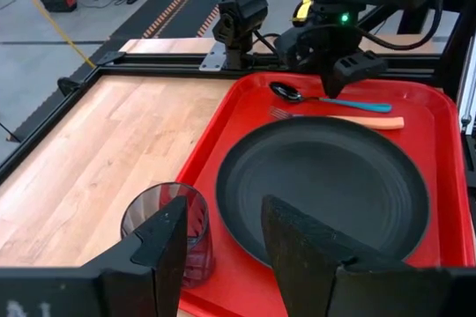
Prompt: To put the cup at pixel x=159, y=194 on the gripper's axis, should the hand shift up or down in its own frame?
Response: It's down.

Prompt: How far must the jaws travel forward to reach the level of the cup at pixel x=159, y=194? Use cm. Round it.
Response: Approx. 19 cm.

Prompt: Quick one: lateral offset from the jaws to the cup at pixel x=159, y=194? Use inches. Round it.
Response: 2 in left, approximately.

